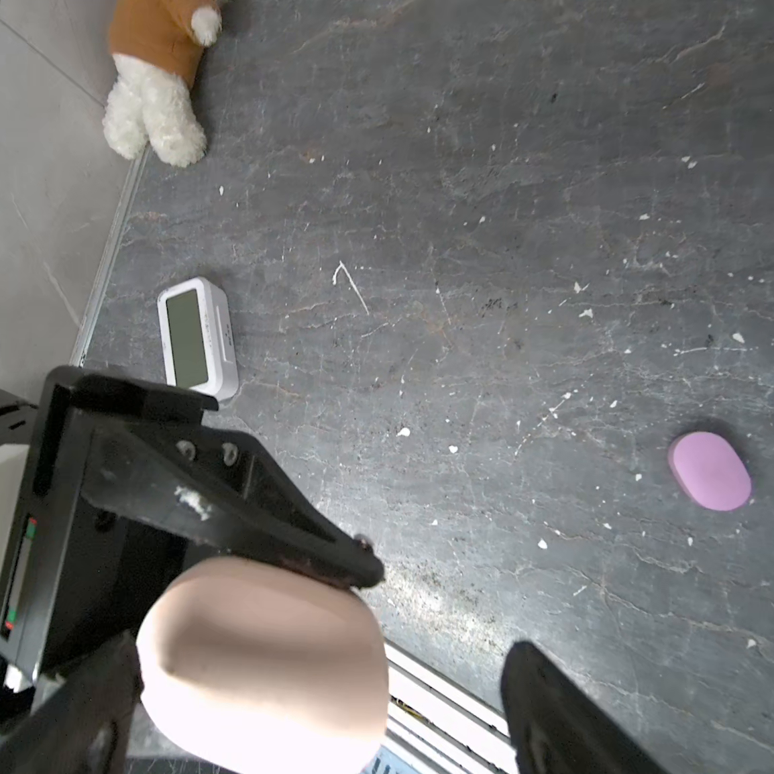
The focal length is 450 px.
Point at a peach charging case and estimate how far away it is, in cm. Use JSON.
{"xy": [263, 669], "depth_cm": 9.9}
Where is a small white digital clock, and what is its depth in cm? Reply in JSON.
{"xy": [197, 339], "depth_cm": 53.0}
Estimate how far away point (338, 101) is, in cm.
53.2
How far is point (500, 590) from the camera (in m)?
0.428
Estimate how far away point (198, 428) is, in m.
0.144
